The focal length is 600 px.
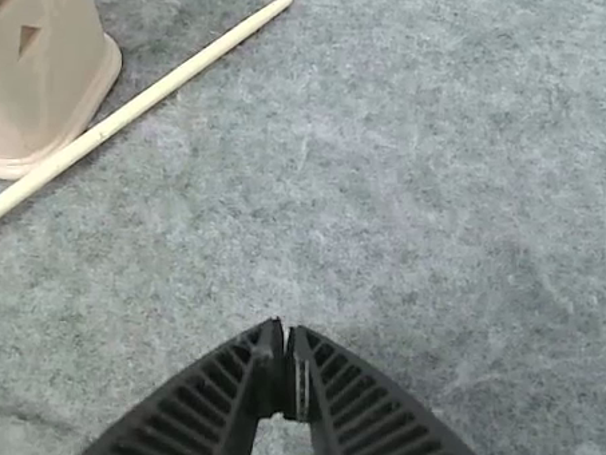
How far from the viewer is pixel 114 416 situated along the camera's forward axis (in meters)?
0.177

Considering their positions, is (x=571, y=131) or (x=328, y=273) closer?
(x=328, y=273)

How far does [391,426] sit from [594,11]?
0.811 ft

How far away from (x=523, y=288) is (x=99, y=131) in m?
0.158

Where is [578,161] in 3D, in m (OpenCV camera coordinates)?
(0.104, -0.025, 0.225)

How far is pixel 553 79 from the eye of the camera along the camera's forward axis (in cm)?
24.7

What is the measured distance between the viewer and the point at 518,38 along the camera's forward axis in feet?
0.851

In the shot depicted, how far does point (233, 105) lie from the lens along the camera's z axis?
0.233 metres

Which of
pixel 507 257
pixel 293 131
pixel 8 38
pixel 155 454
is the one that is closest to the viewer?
pixel 155 454

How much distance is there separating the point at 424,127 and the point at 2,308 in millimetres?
159

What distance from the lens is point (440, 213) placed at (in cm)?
21.2

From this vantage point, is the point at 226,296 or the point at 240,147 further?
the point at 240,147

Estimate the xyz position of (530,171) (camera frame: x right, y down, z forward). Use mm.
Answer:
(85, -21, 222)

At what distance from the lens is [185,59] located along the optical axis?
0.808 ft

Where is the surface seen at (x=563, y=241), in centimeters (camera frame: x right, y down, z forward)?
(9.1, 0.5, 20.7)

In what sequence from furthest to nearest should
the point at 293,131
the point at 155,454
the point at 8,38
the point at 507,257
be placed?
the point at 293,131 > the point at 507,257 > the point at 8,38 > the point at 155,454

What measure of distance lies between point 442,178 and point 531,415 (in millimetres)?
87

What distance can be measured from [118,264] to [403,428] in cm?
13.1

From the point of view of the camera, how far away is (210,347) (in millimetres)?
187

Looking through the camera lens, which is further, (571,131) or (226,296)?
(571,131)

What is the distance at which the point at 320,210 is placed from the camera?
0.212 metres

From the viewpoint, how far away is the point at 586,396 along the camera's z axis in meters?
0.181

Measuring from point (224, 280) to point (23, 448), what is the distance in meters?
0.073
